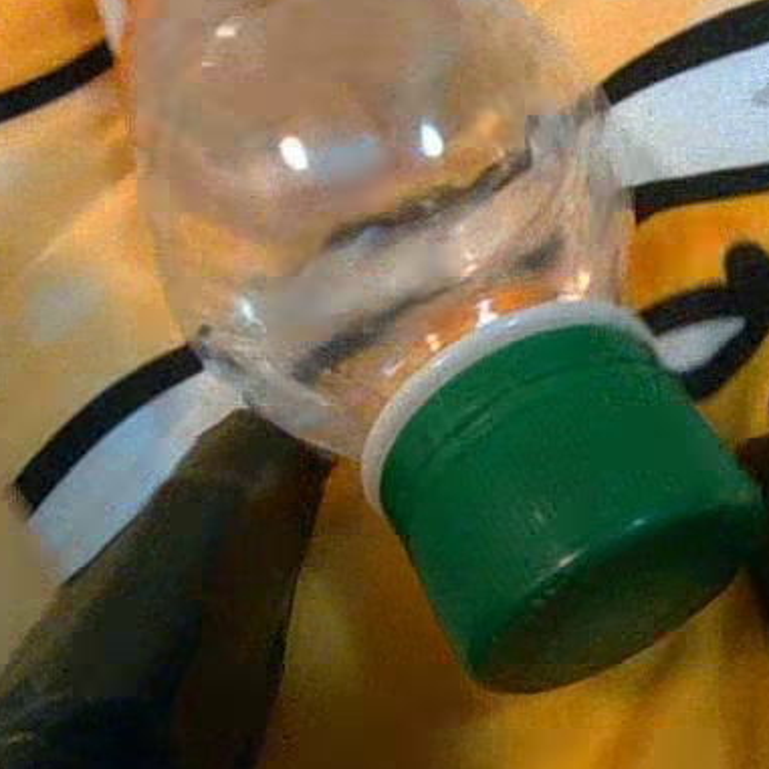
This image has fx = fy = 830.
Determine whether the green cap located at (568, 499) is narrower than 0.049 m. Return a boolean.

True

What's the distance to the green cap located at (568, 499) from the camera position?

6.6 cm.

